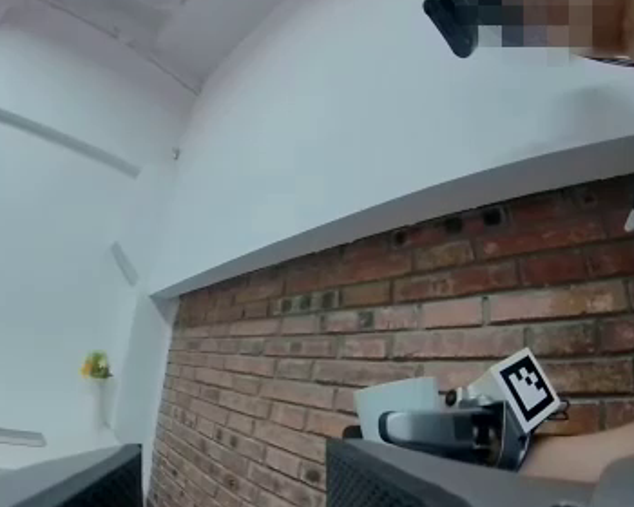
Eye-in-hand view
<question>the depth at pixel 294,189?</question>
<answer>27.3 inches</answer>
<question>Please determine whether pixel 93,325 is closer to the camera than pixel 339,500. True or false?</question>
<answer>false</answer>
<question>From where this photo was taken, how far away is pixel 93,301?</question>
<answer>39.0 inches</answer>
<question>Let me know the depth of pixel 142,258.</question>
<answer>44.0 inches</answer>
